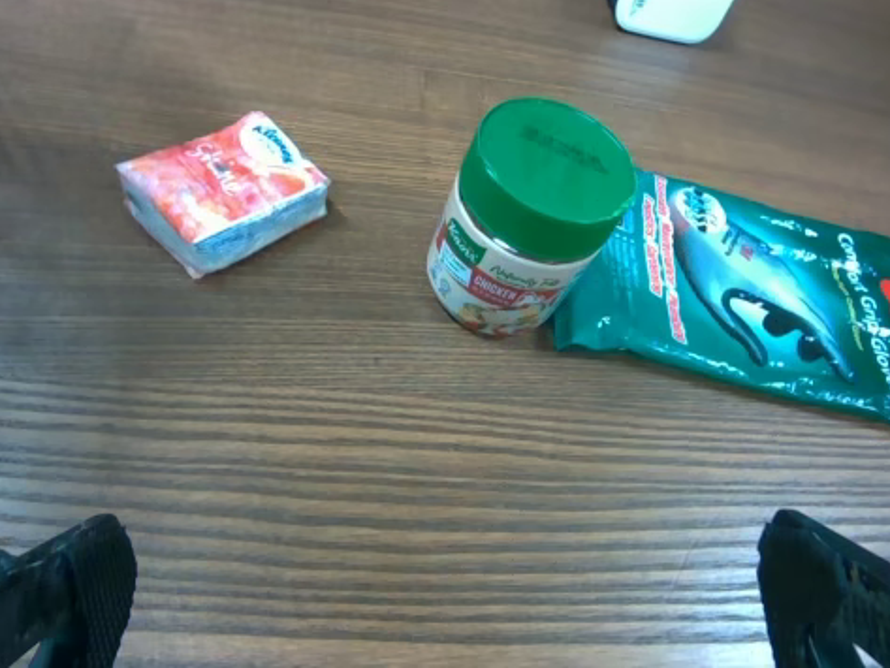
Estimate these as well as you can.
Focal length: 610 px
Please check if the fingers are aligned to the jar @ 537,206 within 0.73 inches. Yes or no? no
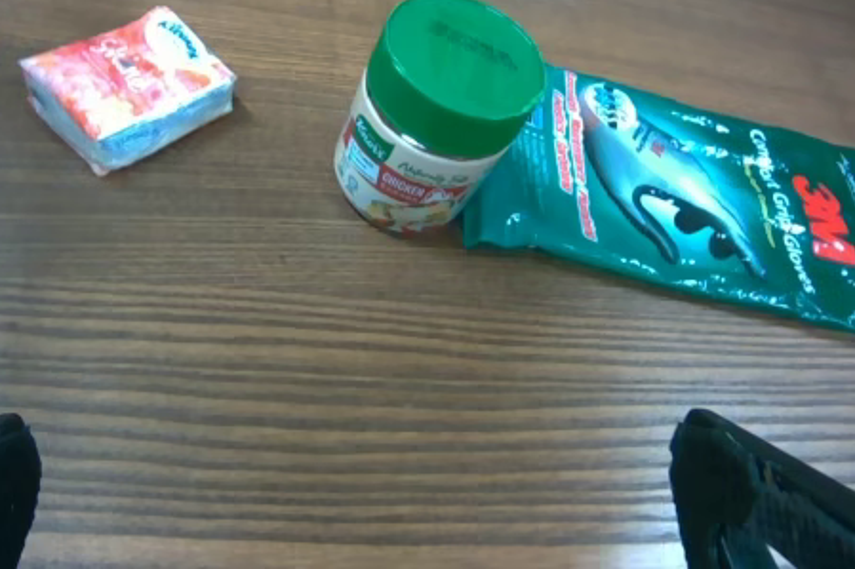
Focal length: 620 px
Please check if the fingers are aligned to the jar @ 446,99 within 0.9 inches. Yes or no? no
